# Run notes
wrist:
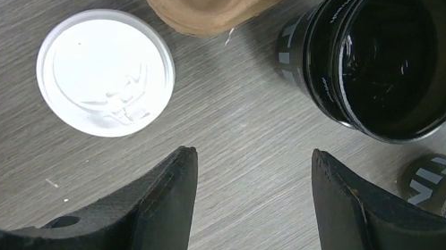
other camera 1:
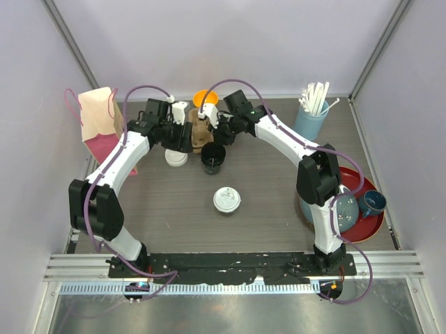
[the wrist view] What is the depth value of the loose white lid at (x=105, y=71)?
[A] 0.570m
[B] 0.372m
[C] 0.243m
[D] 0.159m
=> [C]
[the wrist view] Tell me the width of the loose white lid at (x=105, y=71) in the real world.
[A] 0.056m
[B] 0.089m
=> [B]
